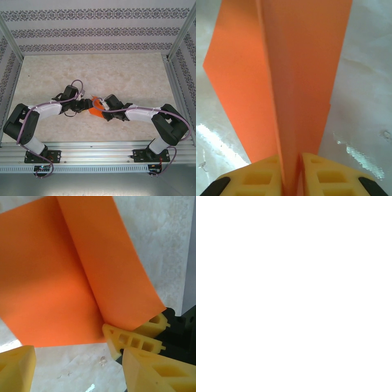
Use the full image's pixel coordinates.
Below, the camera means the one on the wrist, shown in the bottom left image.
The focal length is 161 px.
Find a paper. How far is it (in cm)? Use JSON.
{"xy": [40, 286], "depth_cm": 13.4}
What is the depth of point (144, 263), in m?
0.275
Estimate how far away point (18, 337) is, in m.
0.127
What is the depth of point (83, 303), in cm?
17.5
